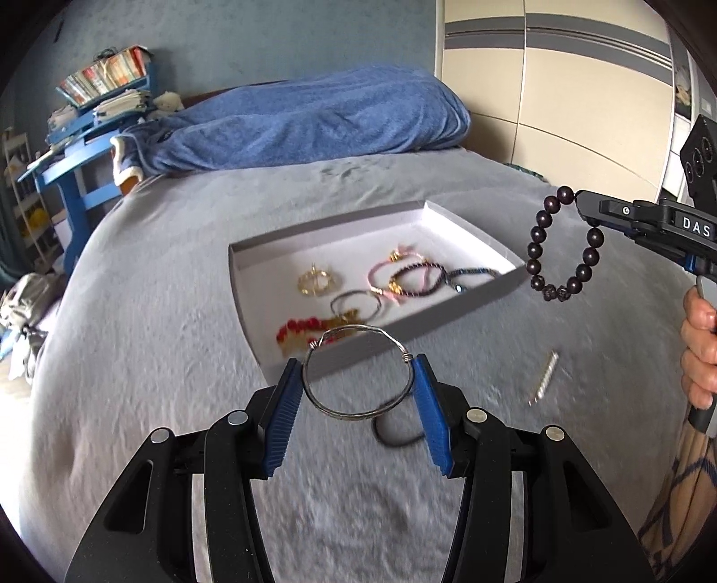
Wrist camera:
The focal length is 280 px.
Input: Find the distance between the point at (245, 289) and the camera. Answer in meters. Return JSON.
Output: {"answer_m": 0.283}
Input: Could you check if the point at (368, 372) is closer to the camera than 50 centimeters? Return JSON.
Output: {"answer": true}
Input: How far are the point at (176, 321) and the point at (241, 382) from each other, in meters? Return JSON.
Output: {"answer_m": 0.118}
